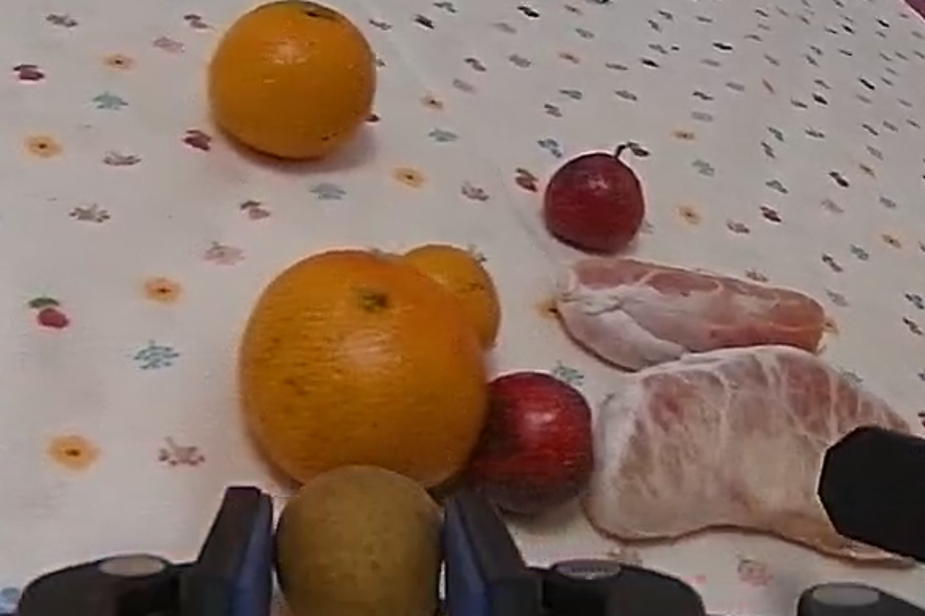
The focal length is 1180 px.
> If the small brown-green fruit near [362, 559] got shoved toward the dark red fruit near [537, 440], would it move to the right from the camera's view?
yes
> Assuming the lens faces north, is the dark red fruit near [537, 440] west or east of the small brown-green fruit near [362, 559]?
east
